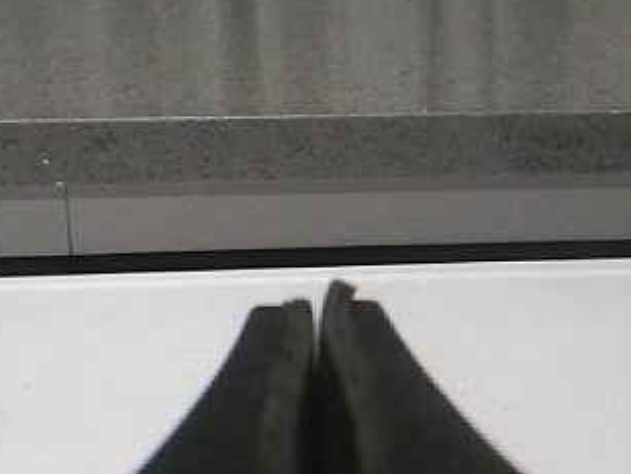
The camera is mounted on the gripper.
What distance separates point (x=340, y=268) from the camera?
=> Roughly 59.6 cm.
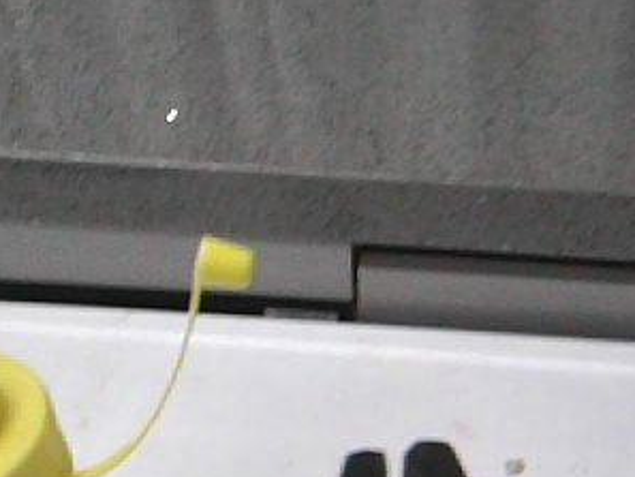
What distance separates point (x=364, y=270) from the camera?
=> Roughly 53.6 cm.
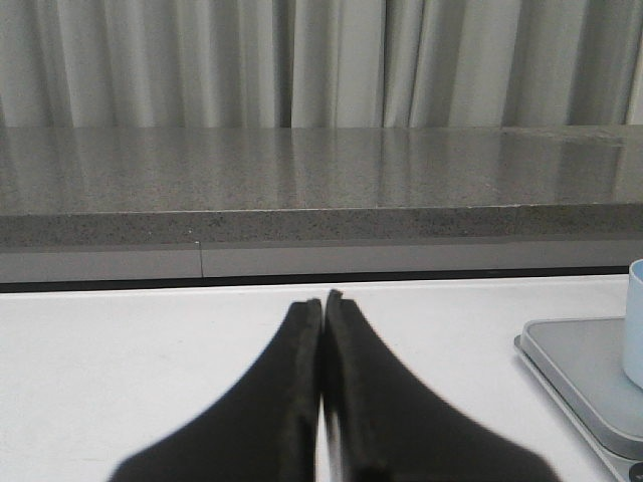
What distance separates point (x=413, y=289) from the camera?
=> Roughly 58.0 cm.
